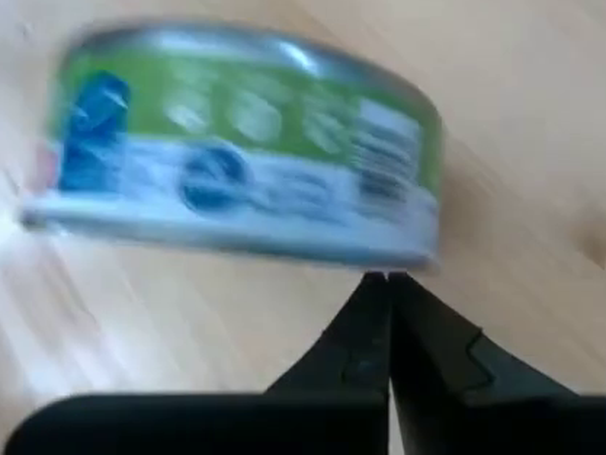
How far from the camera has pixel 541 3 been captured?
12.1 cm

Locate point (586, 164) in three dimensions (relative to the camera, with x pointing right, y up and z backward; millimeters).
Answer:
(73, 16, -114)

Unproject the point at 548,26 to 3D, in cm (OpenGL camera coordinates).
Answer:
(6.6, 5.4, -12.0)

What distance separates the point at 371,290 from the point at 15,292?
20.1 cm

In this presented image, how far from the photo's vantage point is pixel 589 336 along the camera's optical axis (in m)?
0.11

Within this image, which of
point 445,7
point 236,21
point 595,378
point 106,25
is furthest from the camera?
point 106,25

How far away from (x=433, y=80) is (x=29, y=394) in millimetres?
213

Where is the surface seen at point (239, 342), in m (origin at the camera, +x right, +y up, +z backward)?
(-0.022, -0.039, -0.166)

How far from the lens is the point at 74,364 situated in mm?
206

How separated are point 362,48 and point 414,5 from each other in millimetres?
20

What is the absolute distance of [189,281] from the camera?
0.18 meters

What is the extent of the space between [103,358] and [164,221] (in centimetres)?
14.5

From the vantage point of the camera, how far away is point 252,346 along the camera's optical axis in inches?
6.44

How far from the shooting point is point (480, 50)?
12.9 cm

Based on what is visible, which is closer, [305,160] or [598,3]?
[305,160]

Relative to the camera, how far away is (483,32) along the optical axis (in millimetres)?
129

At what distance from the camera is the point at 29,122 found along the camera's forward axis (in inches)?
9.13

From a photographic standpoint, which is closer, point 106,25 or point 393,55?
point 393,55

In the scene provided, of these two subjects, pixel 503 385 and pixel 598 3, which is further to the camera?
pixel 598 3

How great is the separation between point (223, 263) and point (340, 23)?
0.09m

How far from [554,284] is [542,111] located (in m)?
0.05

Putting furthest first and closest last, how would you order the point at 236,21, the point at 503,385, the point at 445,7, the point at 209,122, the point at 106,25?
the point at 106,25
the point at 236,21
the point at 445,7
the point at 209,122
the point at 503,385

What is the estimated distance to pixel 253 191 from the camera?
2.97 inches
